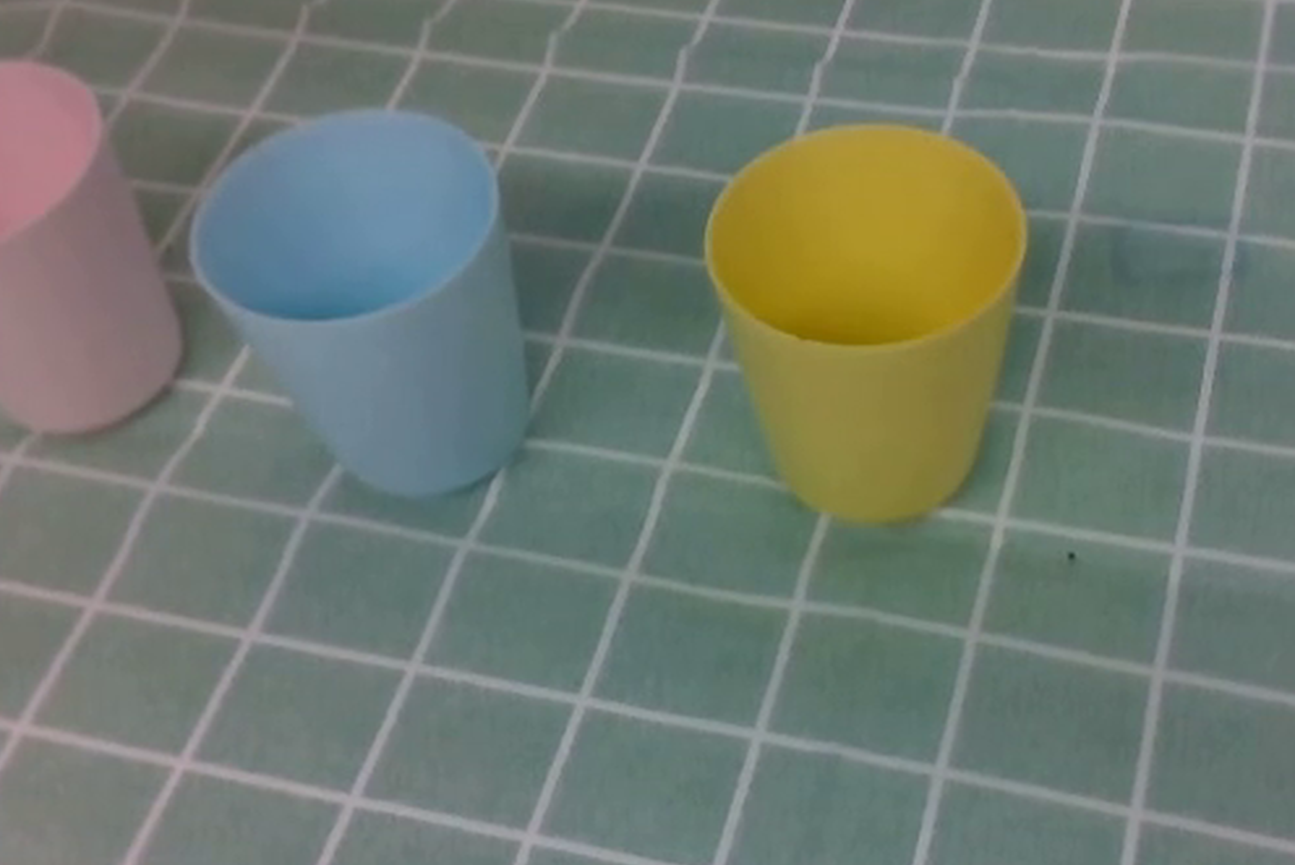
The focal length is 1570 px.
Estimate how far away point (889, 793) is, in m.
0.39
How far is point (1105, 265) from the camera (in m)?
0.49
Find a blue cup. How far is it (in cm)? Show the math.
Pixel: (366, 286)
Edges: (326, 117), (390, 493)
Size in pixels = √((390 - 326)² + (493 - 117)²) = 381 px
True size ≈ 10.3 cm
Depth = focal length · true size / size in pixels = 1570 · 10.3 / 381 = 42.4 cm
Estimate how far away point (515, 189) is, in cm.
52.9
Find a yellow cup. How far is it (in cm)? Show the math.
Pixel: (868, 317)
Edges: (865, 126), (865, 521)
Size in pixels = 521 - 126 = 395 px
True size ≈ 10.4 cm
Depth = focal length · true size / size in pixels = 1570 · 10.4 / 395 = 41.3 cm
